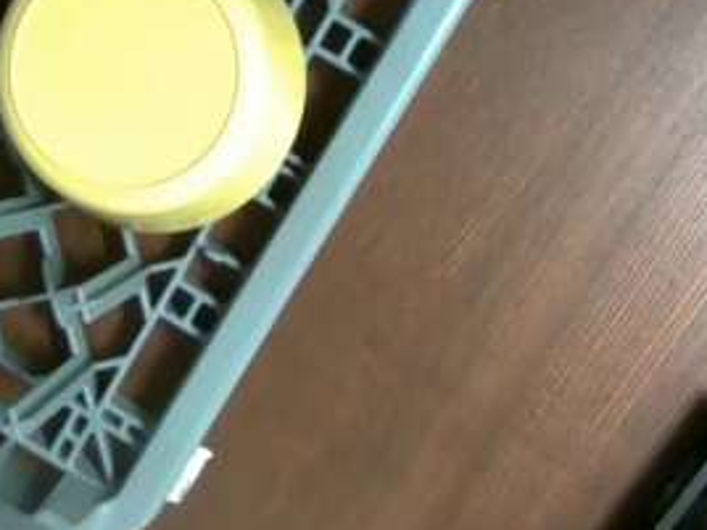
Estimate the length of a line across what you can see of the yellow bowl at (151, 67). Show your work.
Physical size ≈ 11.0 cm
Opposite edges: (1, 41), (300, 116)
Apparent size = sqrt((300 - 1)^2 + (116 - 41)^2) = 308 px
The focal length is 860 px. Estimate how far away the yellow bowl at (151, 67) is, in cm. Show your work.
Depth = focal length * physical size / apparent size = 860 * 11.0 / 308 = 30.7 cm
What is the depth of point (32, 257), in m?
0.398
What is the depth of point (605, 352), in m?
0.380
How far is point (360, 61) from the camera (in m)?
0.364
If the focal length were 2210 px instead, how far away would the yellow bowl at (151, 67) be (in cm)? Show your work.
Depth = focal length * physical size / apparent size = 2210 * 11.0 / 308 = 78.9 cm
